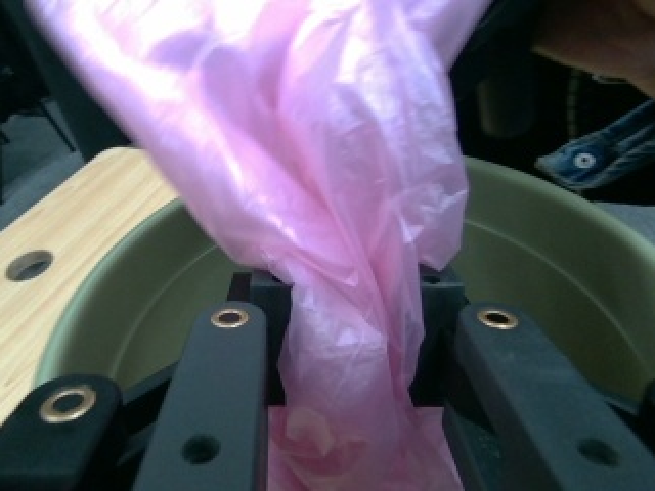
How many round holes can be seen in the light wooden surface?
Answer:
One hole
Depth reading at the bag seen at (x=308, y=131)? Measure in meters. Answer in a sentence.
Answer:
The depth is 0.086m.
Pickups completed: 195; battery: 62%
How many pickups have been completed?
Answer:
195 pickups
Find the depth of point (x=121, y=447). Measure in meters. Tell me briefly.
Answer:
Approximately 0.061m.
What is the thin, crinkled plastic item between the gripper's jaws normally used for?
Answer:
Holding or carrying things
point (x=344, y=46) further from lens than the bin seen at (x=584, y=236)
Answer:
nope
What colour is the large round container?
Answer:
Green
